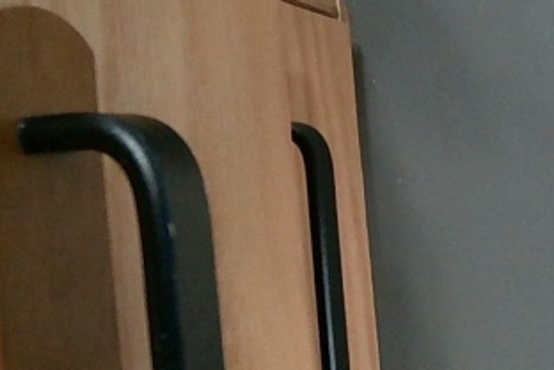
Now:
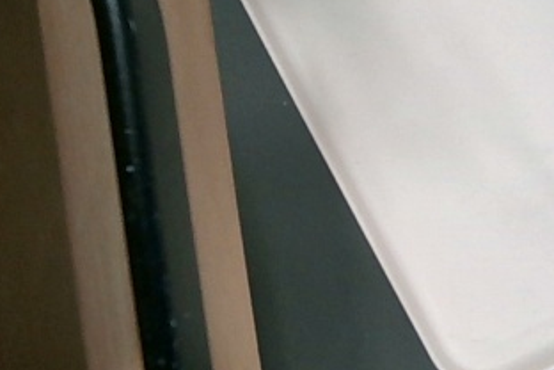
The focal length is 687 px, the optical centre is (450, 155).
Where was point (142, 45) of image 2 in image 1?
moved
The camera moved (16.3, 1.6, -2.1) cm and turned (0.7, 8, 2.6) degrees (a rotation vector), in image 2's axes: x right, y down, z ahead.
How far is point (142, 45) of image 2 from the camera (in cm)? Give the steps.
In image 1: it moved, so can't triangulate
Estimated depth ≈ 12.3 cm
